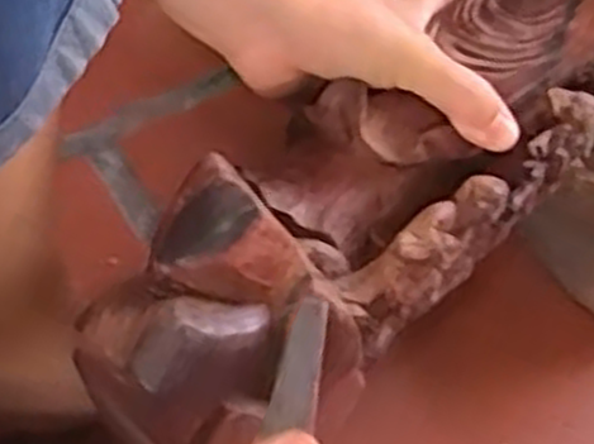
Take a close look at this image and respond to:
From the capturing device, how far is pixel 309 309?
1.170ft

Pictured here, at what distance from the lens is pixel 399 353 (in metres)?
0.55

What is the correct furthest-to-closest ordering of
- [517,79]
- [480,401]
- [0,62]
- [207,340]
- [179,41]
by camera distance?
[179,41] > [480,401] > [517,79] > [207,340] > [0,62]

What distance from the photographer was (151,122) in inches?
25.11

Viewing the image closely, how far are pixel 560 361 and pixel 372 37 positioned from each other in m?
0.25

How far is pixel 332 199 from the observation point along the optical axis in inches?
15.75

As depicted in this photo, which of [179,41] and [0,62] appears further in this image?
[179,41]

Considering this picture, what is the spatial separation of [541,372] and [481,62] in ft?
0.67

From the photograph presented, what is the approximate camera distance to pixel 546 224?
1.765 ft

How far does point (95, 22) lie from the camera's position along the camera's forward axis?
0.33 m

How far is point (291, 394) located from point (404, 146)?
0.11 m

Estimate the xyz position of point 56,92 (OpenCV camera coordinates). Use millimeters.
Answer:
(-79, -43, 328)

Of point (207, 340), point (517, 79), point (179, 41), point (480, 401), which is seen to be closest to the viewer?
point (207, 340)

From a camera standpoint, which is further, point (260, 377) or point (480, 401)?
point (480, 401)

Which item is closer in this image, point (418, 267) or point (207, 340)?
point (207, 340)

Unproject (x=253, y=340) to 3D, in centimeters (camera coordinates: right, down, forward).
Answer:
(-1.5, 4.3, 35.9)

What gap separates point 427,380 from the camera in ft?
1.78

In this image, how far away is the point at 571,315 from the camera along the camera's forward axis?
0.57 meters

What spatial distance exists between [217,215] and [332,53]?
8.6cm

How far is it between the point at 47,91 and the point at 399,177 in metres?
0.15

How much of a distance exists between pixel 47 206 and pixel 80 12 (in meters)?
0.11

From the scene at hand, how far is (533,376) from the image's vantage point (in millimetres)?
545

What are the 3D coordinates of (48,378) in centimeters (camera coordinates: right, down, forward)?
(-11.2, 7.1, 45.2)
